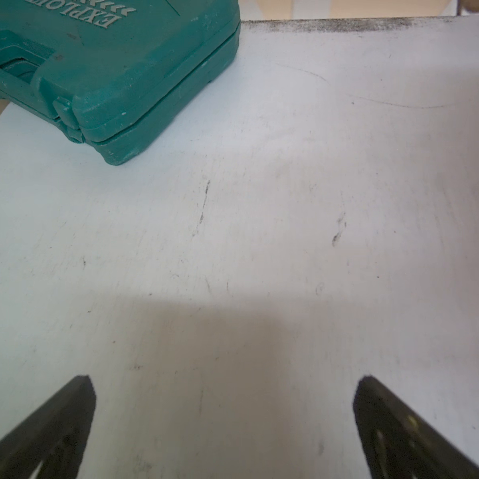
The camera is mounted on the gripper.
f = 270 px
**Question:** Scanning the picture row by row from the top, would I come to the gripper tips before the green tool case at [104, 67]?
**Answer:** No.

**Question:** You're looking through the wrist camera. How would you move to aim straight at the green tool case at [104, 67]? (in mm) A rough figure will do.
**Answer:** Aiming the tool tip at the green tool case without moving forward requires 85 millimeters to the left and 104 millimeters up.

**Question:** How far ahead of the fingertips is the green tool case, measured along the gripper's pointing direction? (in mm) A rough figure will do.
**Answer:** The along-axis distance from the fingertips to the green tool case works out to 156 millimeters.

